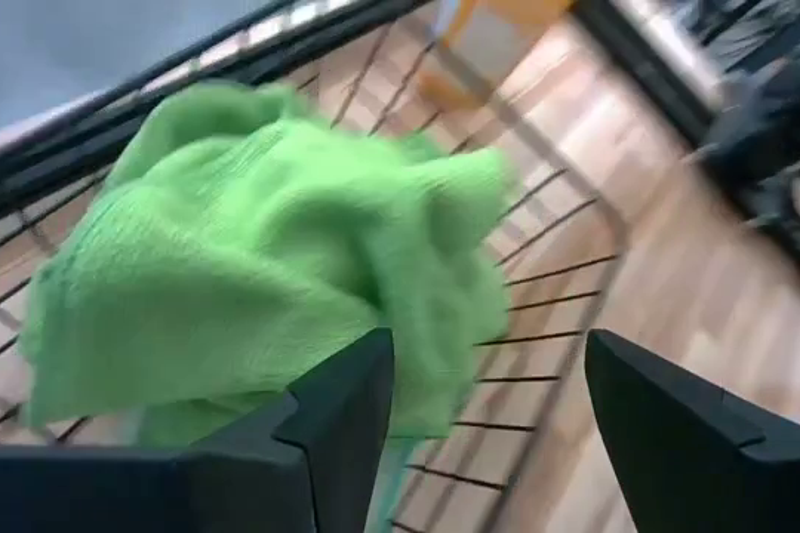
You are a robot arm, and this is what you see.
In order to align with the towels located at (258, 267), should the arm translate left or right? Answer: Left
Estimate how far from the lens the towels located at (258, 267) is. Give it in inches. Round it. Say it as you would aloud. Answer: Five inches
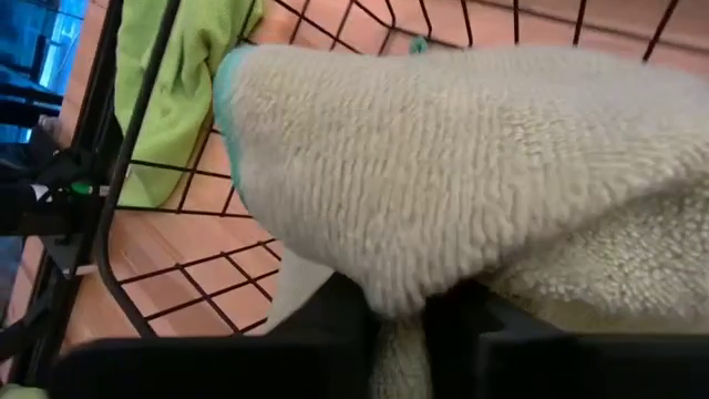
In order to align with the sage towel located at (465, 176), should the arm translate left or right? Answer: Right
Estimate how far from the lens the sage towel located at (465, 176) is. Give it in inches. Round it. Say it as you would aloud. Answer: Three inches
